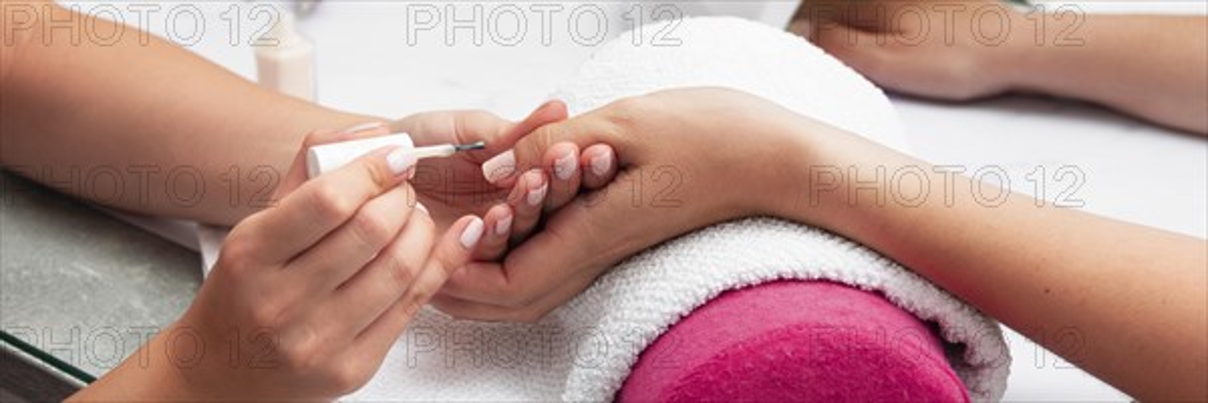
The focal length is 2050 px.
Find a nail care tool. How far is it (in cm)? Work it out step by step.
Position in the image: (367, 146)
Endpoints: (307, 158), (484, 142)
Size in the image = √((484 - 307)² + (158 - 142)²) = 178 px
Actual size ≈ 7.0 cm
Distance = focal length · actual size / size in the image = 2050 · 7.0 / 178 = 80.6 cm
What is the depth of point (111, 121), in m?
0.981
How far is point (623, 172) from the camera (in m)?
0.882
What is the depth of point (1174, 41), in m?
1.158
